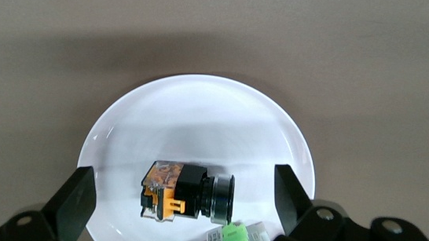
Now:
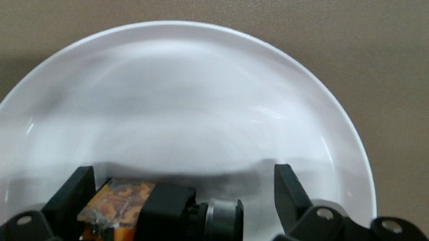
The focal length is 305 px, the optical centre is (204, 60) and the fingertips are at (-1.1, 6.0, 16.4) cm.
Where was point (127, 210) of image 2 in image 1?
[169, 179]
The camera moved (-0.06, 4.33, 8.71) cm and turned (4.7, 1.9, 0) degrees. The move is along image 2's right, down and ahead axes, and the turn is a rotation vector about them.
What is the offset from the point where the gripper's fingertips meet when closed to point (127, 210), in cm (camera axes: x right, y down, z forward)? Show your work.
Same point in image 1: (169, 179)
Lens distortion: small
Without the rotation = (169, 179) rotated by (-4.7, -1.9, 0) degrees = (157, 209)
Disparity in x = 157 − 127 = 30 px
Pixels from centre = 157 − 204 = -47 px
Depth = (focal length × move right − pixels from centre × move ahead) / disparity = (305 × (-0.06) − (-47) × 8.71) / 30 = (-18.3 − (-409.37)) / 30 = 391.07 / 30 = 13.0 cm
Right of the camera = (x − centre x) × depth / focal length = (127 − 204) × 13.0 / 305 = -3.3 cm
Down from the camera = (y − centre y) × depth / focal length = (210 − 60) × 13.0 / 305 = 6.4 cm
From the fingertips = (right, down, depth) − fingertips = (-3.3, 6.4, 13.0) − (-1.1, 6.0, 16.4) = (-2.2, 0.4, -3.4) cm
Between the fingers? maybe
